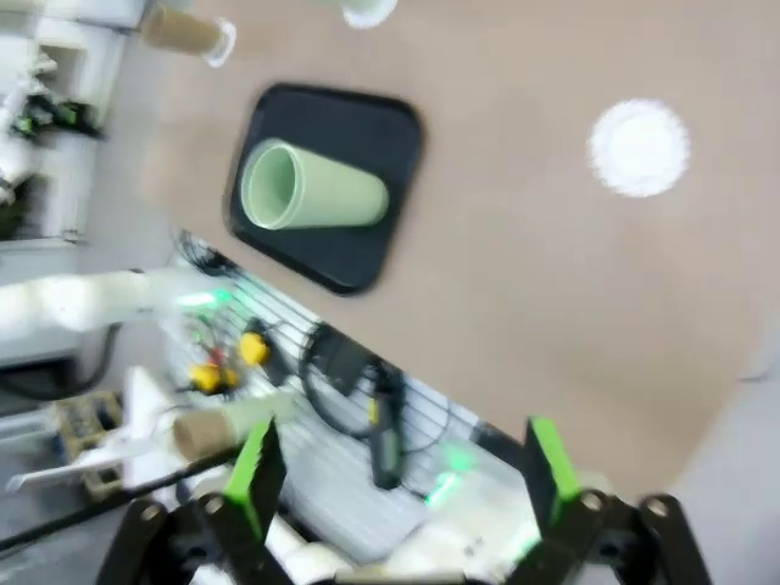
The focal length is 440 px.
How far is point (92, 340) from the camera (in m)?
3.35
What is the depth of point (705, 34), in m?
0.31
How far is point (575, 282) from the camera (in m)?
0.42
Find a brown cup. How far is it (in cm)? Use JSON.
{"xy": [172, 29], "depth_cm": 60.5}
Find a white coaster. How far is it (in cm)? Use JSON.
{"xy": [640, 145], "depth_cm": 37.0}
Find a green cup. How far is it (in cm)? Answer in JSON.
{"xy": [310, 182], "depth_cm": 41.0}
